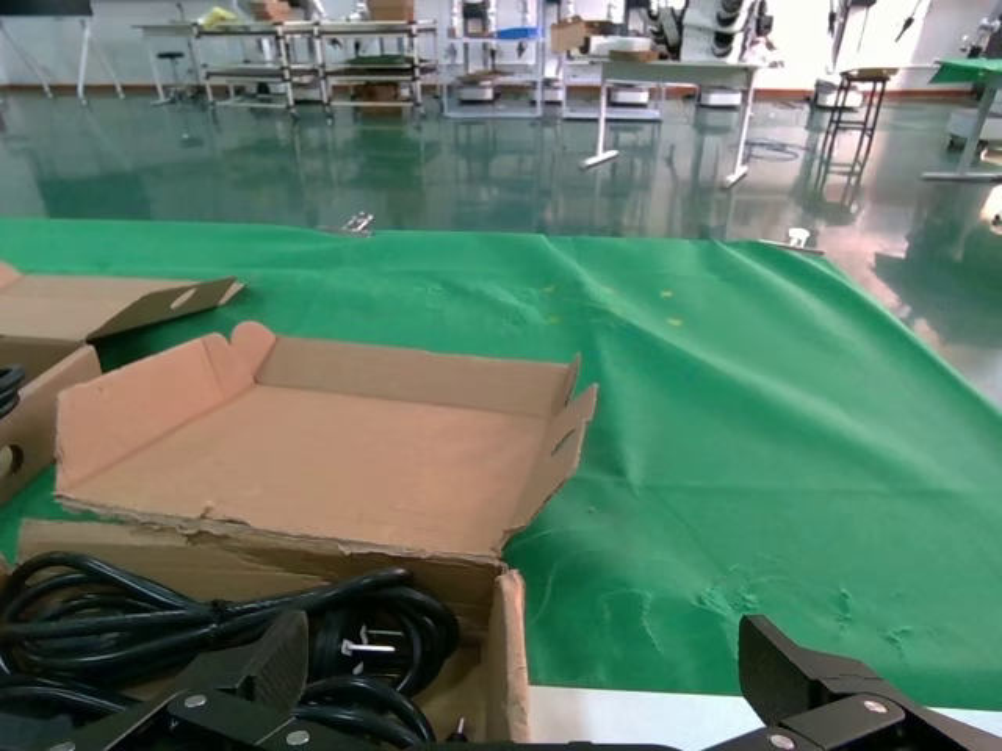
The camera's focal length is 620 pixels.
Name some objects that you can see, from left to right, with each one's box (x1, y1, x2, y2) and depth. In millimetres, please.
1. green tablecloth: [0, 221, 1002, 709]; 392 mm
2. open cardboard box: [0, 263, 240, 504]; 426 mm
3. black power cable: [0, 552, 459, 748]; 244 mm
4. black power cable: [0, 365, 27, 419]; 335 mm
5. white table: [0, 11, 124, 105]; 5005 mm
6. open cardboard box: [22, 322, 597, 740]; 346 mm
7. white table: [133, 20, 197, 105]; 4854 mm
8. metal shelf cart: [194, 22, 327, 117]; 4829 mm
9. metal shelf cart: [316, 20, 438, 114]; 4577 mm
10. metal shelf cart: [442, 0, 546, 119]; 4722 mm
11. white table: [529, 685, 1002, 751]; 241 mm
12. open cardboard box: [551, 16, 589, 53]; 3027 mm
13. white table: [581, 59, 759, 188]; 2705 mm
14. black stool: [822, 67, 897, 167]; 3704 mm

